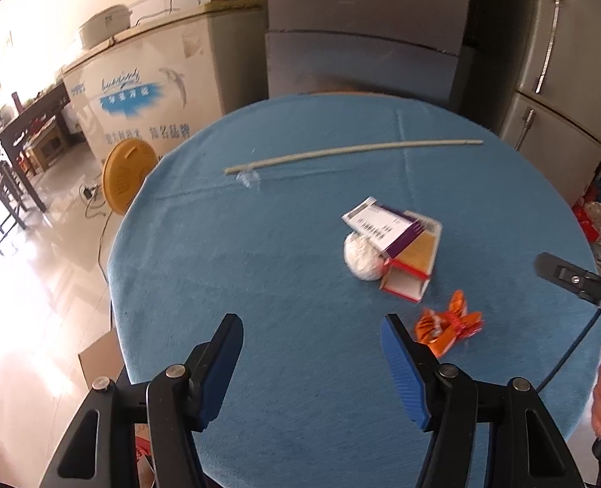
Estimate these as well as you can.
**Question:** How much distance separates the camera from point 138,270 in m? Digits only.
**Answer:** 0.292

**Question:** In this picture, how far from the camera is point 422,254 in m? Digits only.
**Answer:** 0.241

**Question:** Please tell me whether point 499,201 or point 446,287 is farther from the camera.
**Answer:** point 499,201

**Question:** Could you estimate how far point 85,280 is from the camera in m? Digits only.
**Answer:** 0.977

